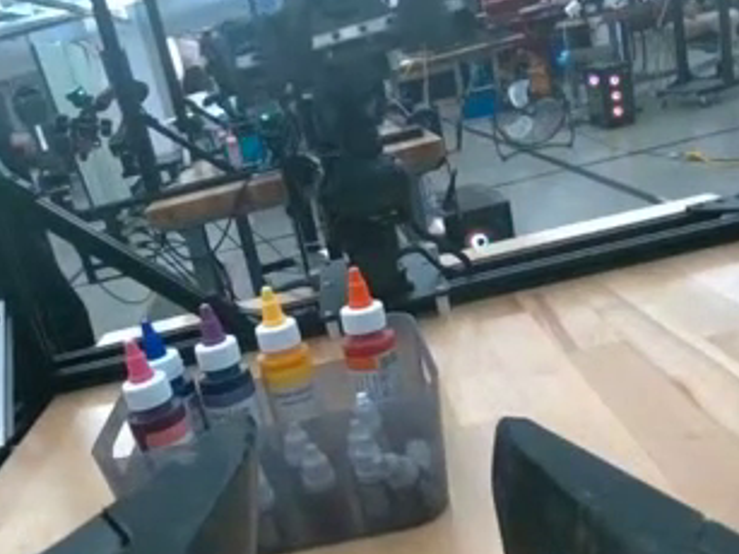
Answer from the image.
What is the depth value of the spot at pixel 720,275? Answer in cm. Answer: 69.1
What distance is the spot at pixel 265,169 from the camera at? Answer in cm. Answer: 211.3
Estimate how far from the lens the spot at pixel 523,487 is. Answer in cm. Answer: 9.5
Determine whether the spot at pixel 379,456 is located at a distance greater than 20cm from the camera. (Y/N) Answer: Y
